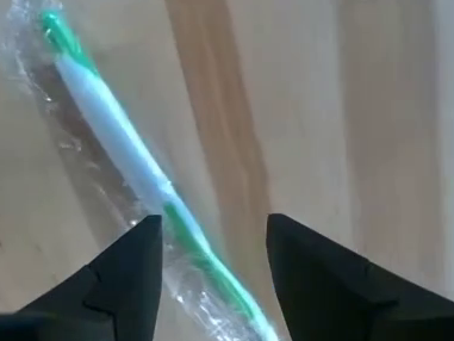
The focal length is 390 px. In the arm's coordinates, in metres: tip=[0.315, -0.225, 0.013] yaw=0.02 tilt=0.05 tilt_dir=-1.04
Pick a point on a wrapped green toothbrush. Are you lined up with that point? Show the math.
Wrapped green toothbrush: at (141, 180)
Where the gripper would land: (214, 193)
Offset right in the picture ≈ -0.024 m
Offset up in the picture ≈ 0.005 m
Picture right, in the arm's axes = (cos(yaw), sin(yaw)) = (cos(0.02), sin(0.02)) = (1.000, 0.020)
Picture up, in the arm's axes = (-sin(yaw), cos(yaw)) = (-0.020, 1.000)
Move = offset right * picture right + offset up * picture up = -0.024 * (1.000, 0.020) + 0.005 * (-0.020, 1.000) = (-0.024, 0.005) m
New position = tip + move = (0.315, -0.225) + (-0.024, 0.005) = (0.291, -0.220) m
Length of the move = sqrt((-0.024)^2 + 0.005^2) = 0.025 m
Lined up (within 0.02 m)? 0.025 >= 0.02, so no
